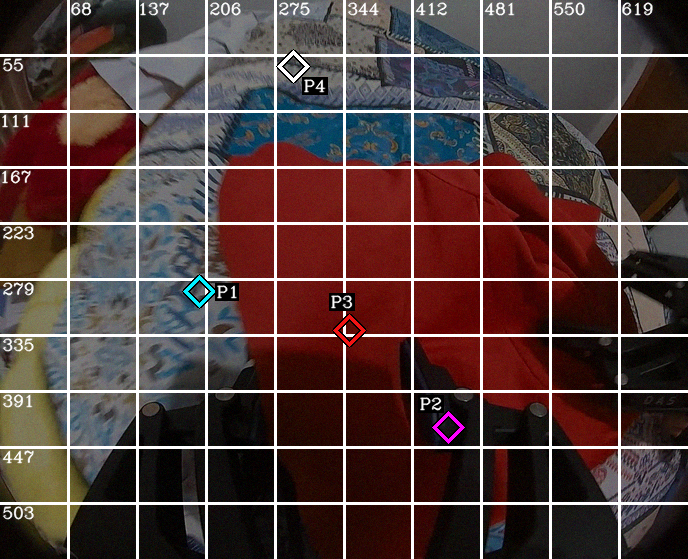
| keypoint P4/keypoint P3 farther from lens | Keypoint P4. |
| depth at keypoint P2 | 6.6 cm. |
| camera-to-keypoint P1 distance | 10.7 cm. |
